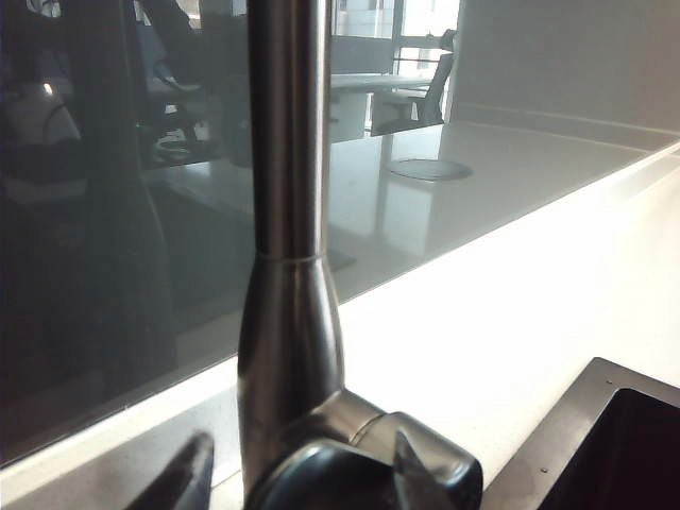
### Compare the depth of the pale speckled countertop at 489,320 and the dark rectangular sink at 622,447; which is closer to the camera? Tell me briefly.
The dark rectangular sink is closer.

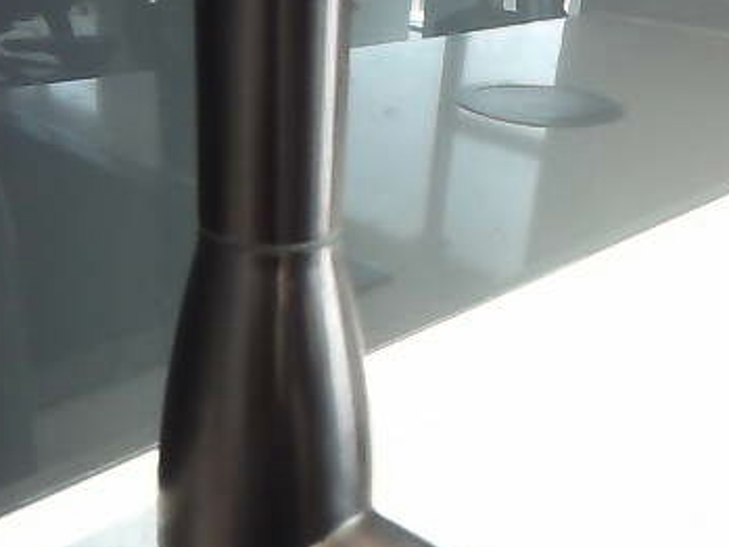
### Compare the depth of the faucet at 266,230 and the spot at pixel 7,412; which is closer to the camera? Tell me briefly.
The faucet at 266,230 is closer.

